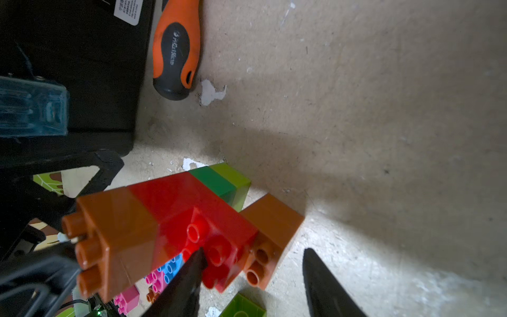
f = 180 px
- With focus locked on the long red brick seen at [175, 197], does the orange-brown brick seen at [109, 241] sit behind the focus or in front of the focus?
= in front of the focus
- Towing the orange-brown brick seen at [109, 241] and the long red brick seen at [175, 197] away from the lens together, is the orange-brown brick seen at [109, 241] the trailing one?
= yes
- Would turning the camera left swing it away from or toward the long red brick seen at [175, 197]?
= toward
